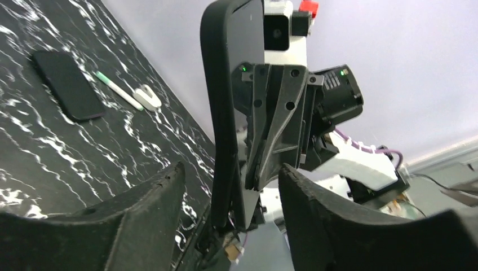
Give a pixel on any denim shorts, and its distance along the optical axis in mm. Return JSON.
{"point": null, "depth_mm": null}
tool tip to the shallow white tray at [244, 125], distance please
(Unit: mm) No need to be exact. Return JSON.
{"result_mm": null}
Within 30 mm, is the end effector aimed at the black phone case at [217, 84]? Return JSON.
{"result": false}
